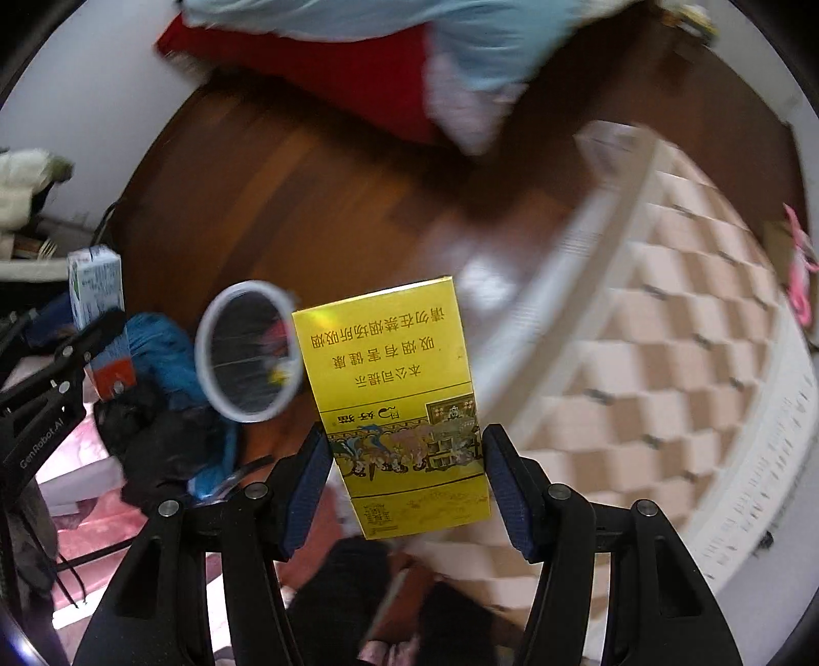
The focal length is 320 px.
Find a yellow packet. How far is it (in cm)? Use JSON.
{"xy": [385, 357], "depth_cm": 10.3}
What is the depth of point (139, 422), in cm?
54.8
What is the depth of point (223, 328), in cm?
57.6
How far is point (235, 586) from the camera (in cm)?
4.1
